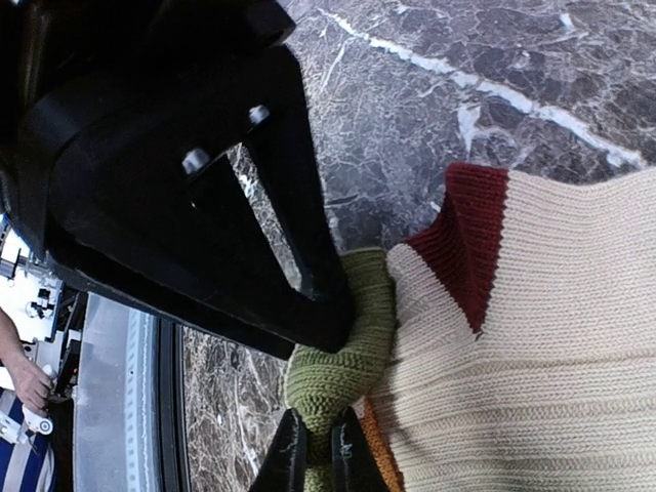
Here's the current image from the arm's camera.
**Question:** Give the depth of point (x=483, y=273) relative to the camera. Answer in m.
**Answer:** 0.075 metres.

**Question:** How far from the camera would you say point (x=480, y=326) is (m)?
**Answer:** 0.076 metres.

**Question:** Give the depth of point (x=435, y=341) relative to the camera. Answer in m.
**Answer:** 0.085 metres.

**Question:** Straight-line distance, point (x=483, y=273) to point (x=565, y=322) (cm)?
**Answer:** 2.3 centimetres.

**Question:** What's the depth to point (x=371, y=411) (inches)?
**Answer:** 3.6 inches.

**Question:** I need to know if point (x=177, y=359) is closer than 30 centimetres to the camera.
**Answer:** Yep.

